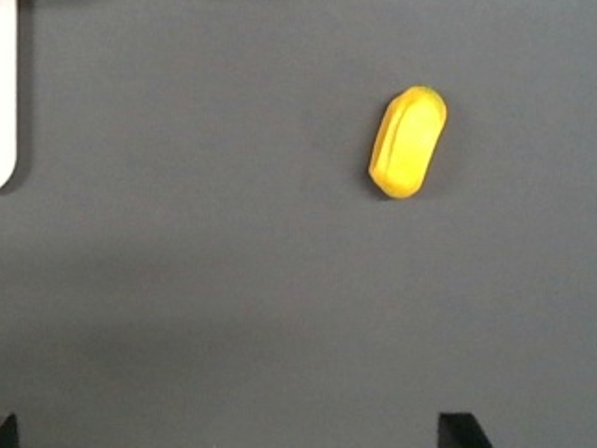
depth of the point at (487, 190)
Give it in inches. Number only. 22.0
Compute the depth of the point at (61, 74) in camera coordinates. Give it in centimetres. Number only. 53.0
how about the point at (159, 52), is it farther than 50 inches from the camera no
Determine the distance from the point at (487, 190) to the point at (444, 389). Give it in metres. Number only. 0.169
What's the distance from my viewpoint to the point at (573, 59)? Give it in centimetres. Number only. 53.7
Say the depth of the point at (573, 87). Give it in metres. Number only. 0.542
